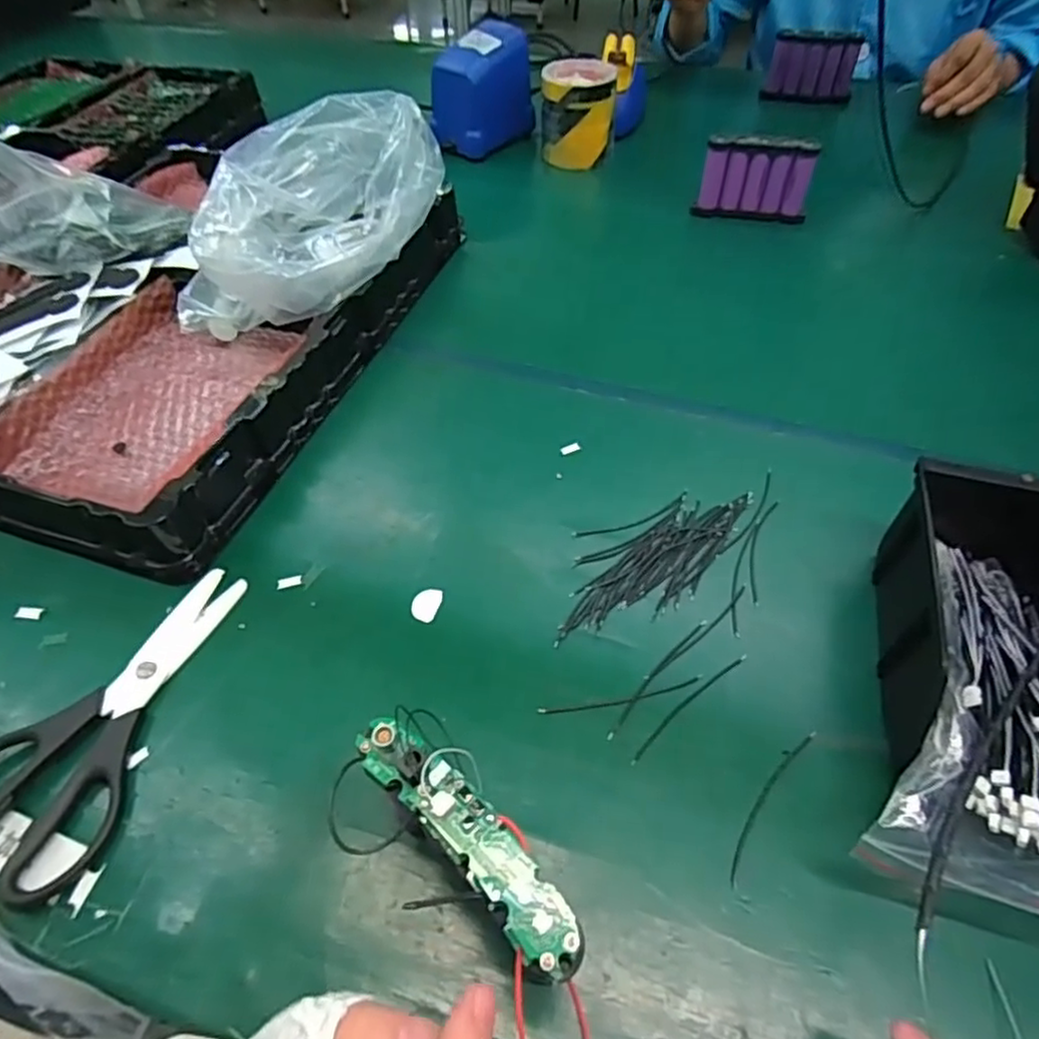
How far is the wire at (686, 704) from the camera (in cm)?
37.4
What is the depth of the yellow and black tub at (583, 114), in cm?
80.1
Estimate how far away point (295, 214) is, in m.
0.495
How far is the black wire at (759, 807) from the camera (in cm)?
34.3
